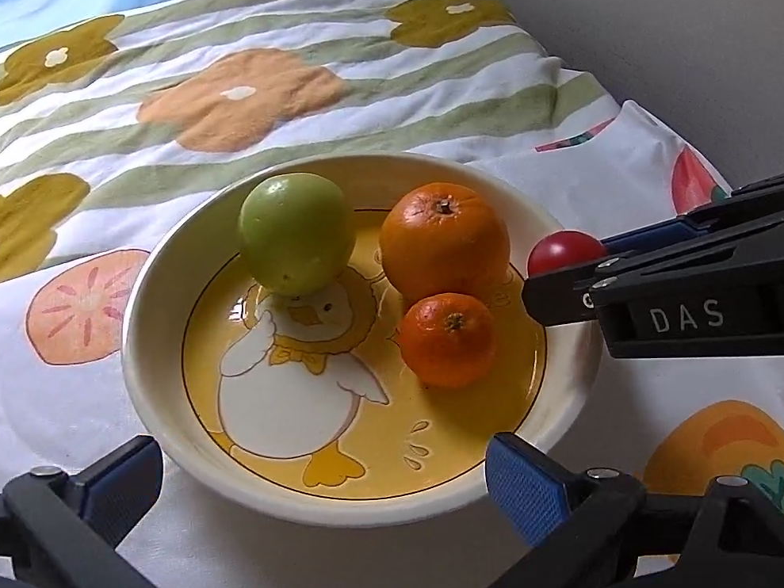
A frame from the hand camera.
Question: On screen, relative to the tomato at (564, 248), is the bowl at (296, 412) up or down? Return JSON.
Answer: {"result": "down"}

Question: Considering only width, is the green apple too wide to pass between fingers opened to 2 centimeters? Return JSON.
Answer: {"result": true}

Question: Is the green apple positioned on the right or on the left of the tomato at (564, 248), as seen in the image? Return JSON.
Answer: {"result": "left"}

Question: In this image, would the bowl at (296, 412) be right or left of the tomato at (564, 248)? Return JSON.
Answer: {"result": "left"}

